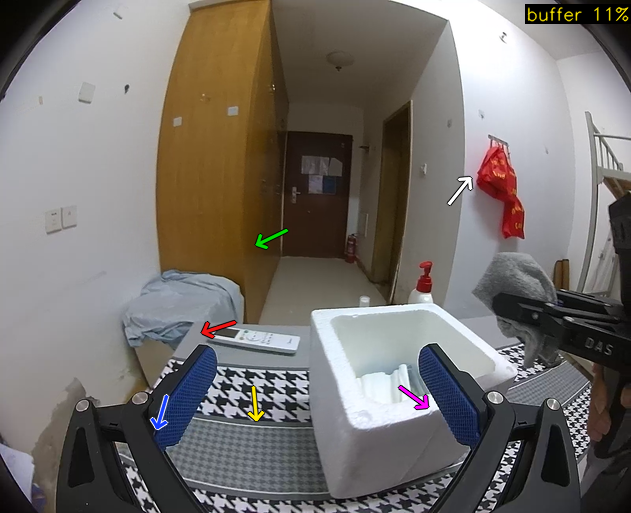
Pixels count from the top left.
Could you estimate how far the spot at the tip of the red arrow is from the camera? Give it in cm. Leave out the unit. 47.7
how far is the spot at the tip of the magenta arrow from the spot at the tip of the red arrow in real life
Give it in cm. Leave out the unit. 46.9
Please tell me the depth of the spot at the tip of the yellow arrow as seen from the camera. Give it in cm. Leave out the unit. 28.8
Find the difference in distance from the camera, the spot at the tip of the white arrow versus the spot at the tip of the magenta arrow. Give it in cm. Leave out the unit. 100.3
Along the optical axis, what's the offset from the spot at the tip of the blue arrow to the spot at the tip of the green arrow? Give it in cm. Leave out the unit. 171.5
